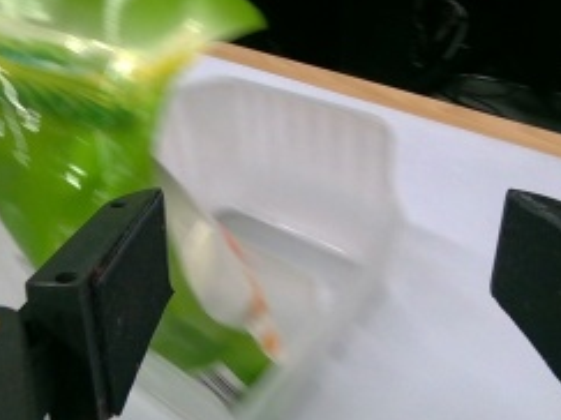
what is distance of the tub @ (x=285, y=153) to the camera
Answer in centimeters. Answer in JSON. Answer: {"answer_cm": 30.2}
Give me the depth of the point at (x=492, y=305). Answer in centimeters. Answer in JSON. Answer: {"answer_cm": 27.1}
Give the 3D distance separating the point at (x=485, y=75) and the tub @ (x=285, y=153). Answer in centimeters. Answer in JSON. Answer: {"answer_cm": 173.9}
